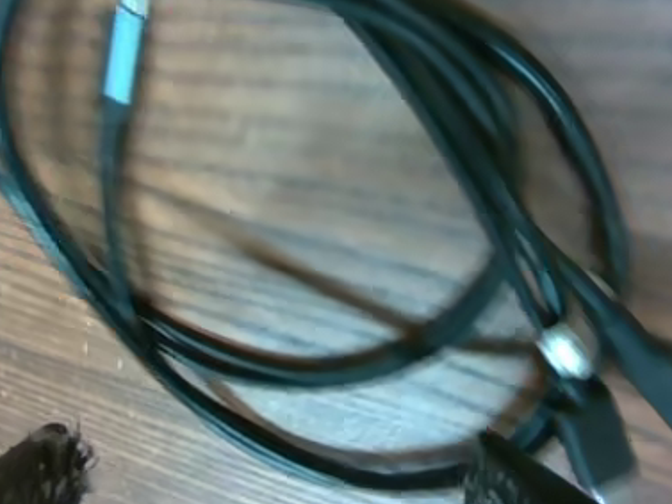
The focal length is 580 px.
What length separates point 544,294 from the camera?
0.127m

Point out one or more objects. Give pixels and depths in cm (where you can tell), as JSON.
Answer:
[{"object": "silver plug", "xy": [123, 45], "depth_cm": 13.5}, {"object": "coiled cords", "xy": [503, 89]}]

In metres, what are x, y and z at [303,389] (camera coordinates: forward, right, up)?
(0.162, -0.009, -0.038)

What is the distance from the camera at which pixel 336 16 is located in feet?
0.401

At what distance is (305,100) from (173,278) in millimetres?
63

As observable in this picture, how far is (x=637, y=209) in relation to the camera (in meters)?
0.124

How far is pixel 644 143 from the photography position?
0.391ft

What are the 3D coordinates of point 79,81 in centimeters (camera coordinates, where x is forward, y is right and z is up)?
(14.2, -6.6, 4.4)

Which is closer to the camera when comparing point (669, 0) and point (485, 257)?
point (669, 0)

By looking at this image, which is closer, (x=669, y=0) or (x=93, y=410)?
(x=669, y=0)

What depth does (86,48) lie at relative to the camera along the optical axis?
0.452 feet

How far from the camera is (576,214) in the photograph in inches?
5.02

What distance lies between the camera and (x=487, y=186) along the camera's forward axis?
0.124 metres

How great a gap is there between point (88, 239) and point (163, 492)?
0.094 m

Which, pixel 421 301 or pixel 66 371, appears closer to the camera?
pixel 421 301

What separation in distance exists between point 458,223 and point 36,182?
0.116m

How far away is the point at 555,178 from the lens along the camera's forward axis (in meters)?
0.126

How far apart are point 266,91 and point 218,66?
13 mm
